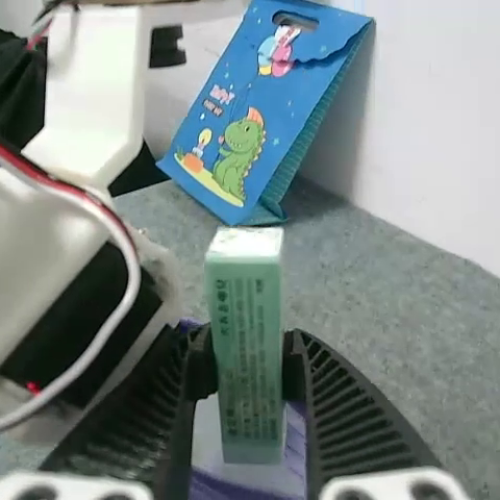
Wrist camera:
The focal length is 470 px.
Along its longest axis, how long is the pale green eraser block @ [244, 281]?
6.2 centimeters
the pale green eraser block @ [244, 281], width
1.7 centimeters
Find the depth of the pale green eraser block @ [244, 281].
10.8 centimeters
From this vantage point, how far off is the blue gift bag @ [260, 116]?
55.5 centimeters
